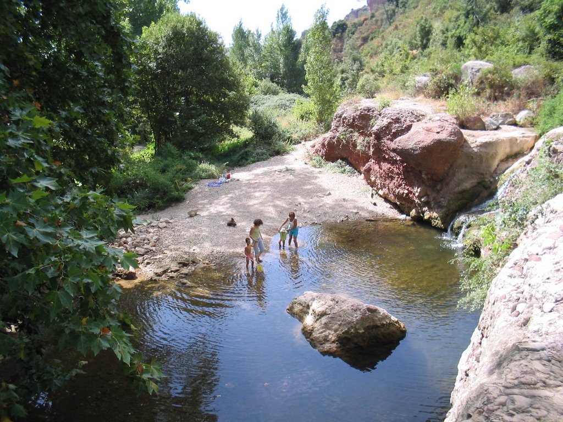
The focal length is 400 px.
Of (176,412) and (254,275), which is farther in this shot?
(254,275)

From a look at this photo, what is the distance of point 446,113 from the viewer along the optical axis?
14.4 m

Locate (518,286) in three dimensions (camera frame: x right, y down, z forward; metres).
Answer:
(2.44, 0.78, 4.10)

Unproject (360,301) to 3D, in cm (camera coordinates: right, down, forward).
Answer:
(134, 155, 675)

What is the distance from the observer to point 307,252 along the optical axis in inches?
419

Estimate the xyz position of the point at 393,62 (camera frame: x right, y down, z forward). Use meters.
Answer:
(9.79, -13.01, 34.78)

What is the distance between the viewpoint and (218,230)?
1198cm

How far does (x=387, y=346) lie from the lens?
20.7 feet

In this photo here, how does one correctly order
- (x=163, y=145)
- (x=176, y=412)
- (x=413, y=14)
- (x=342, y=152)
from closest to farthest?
1. (x=176, y=412)
2. (x=342, y=152)
3. (x=163, y=145)
4. (x=413, y=14)

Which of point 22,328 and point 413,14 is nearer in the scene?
point 22,328

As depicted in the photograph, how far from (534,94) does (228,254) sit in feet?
44.6

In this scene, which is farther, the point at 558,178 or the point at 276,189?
the point at 276,189

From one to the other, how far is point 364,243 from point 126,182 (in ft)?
30.5

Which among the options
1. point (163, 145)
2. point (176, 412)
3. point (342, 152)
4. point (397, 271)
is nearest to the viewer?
point (176, 412)

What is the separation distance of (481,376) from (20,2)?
6059mm

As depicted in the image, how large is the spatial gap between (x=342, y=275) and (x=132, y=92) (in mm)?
5751

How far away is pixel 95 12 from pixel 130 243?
6.43m

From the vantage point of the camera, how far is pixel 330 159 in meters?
18.4

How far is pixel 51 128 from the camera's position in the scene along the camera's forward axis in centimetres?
489

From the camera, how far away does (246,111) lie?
2195 centimetres

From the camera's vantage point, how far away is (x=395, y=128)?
13.8 m

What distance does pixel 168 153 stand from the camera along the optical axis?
19000 mm

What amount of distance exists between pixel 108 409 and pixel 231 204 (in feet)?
31.4
